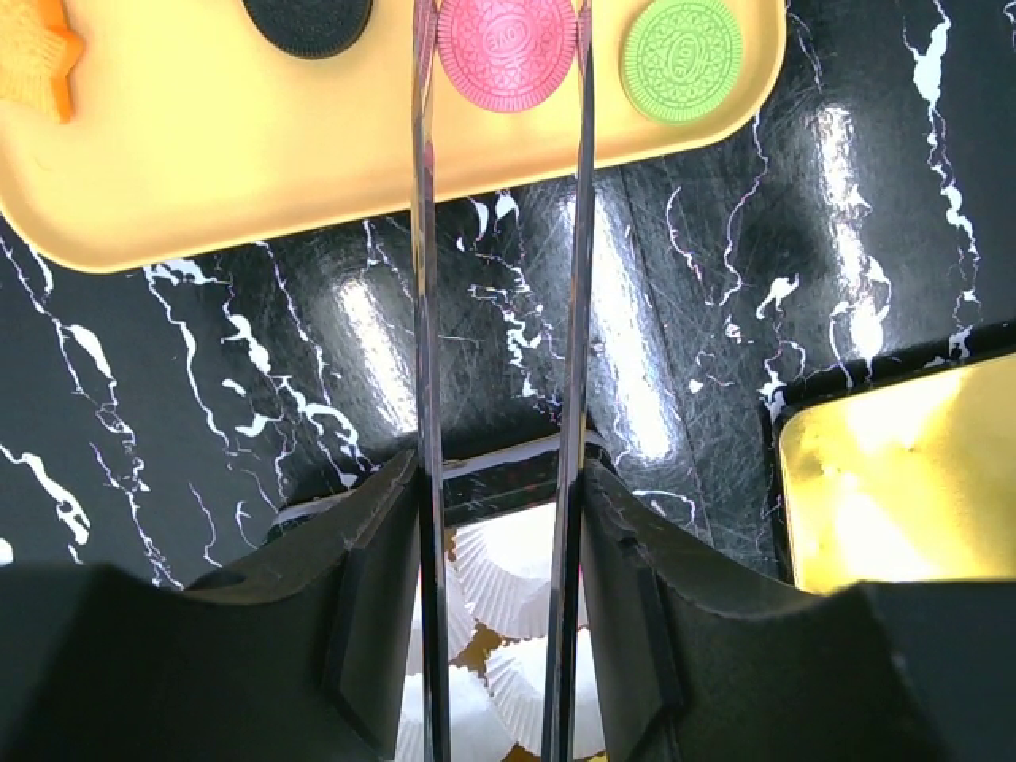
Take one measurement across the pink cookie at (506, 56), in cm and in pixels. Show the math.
Physical size ≈ 3.1 cm
Edges: (440, 56), (573, 56)
Apparent size = 573 - 440 = 133 px
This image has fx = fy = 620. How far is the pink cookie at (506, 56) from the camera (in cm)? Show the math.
Depth = focal length * physical size / apparent size = 620 * 3.1 / 133 = 14.5 cm
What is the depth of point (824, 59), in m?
0.239
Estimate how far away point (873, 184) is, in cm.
25.5
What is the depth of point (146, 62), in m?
0.233
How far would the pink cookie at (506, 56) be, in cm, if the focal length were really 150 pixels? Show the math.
Depth = focal length * physical size / apparent size = 150 * 3.1 / 133 = 3.5 cm
